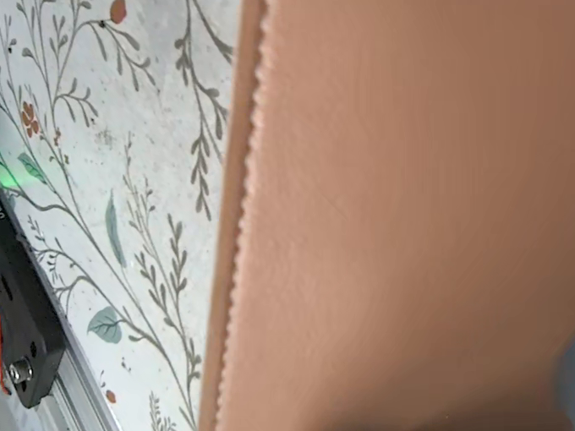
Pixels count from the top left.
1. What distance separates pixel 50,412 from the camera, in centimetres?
31.9
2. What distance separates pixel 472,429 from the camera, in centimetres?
7.9
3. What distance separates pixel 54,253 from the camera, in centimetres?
27.7
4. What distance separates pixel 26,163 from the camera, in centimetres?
28.0
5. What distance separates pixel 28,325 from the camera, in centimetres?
29.6
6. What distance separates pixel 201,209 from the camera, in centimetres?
18.0
